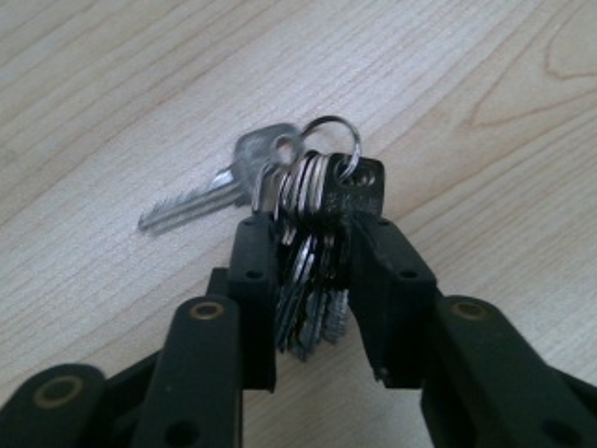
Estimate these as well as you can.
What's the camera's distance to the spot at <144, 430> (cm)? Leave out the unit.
4.6
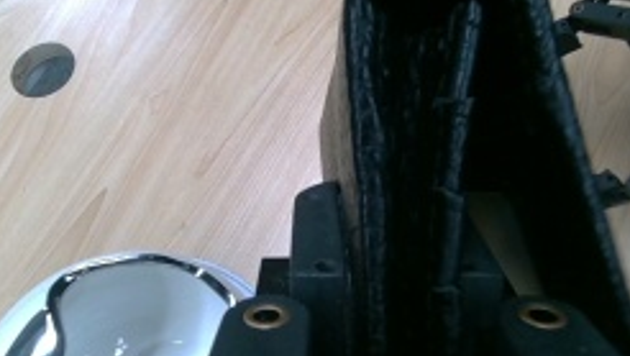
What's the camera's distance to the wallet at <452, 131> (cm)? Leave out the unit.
8.2
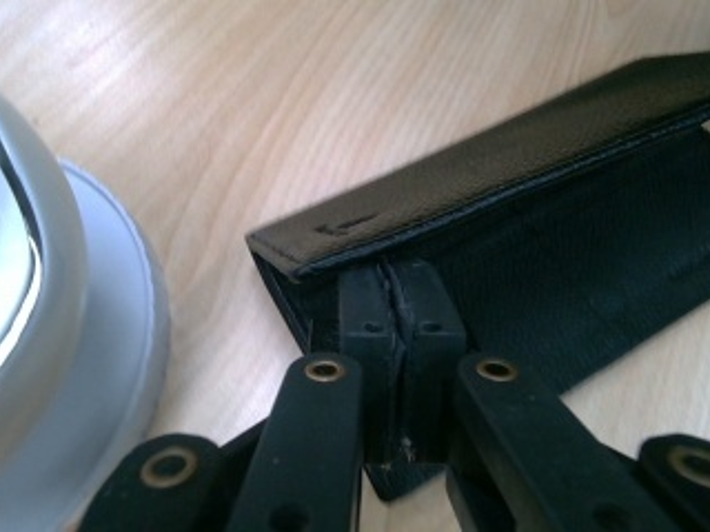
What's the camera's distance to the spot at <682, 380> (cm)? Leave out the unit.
17.1
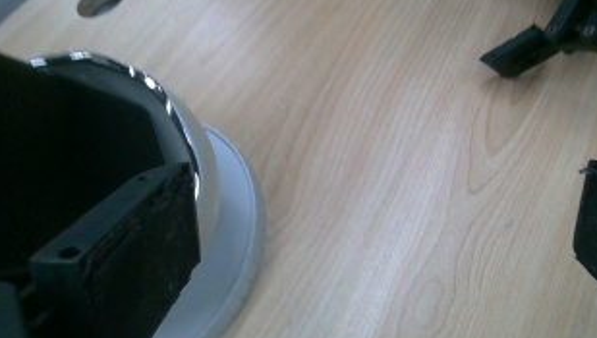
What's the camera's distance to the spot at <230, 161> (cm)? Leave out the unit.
26.4
